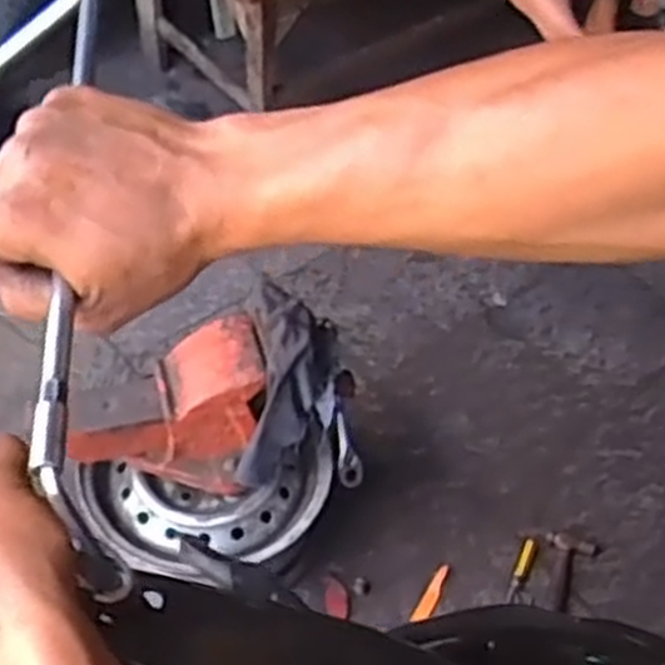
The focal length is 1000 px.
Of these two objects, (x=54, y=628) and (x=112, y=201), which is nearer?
(x=54, y=628)

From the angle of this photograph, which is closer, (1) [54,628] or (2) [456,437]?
(1) [54,628]

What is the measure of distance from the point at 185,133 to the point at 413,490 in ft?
3.76

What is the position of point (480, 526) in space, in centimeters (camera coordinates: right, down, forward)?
(22.5, 29.6, 150.0)

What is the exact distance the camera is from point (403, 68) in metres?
1.98

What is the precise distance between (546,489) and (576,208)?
1.22 metres

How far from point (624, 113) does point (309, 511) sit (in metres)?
1.08

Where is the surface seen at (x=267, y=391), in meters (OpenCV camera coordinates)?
(-0.082, 0.076, 1.281)

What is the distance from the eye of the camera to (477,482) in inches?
60.71

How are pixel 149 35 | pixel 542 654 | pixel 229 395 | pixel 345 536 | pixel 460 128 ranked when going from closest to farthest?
1. pixel 460 128
2. pixel 542 654
3. pixel 229 395
4. pixel 345 536
5. pixel 149 35

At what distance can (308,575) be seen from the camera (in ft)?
4.71

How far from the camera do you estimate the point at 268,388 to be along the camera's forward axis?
1280 mm

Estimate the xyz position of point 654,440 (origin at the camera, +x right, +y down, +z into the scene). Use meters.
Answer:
(0.533, 0.177, 1.619)

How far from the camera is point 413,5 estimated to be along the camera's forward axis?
6.146 feet

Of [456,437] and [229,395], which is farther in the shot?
[456,437]

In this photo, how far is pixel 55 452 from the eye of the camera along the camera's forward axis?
366 millimetres

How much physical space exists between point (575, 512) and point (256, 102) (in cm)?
89.1

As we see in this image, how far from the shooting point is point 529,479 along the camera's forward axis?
5.104ft

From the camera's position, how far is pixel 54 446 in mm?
367

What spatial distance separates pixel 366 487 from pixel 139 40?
104.5 cm

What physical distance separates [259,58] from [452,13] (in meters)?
0.40

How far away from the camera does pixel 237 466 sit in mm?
1355

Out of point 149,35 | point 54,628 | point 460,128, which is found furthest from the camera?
point 149,35
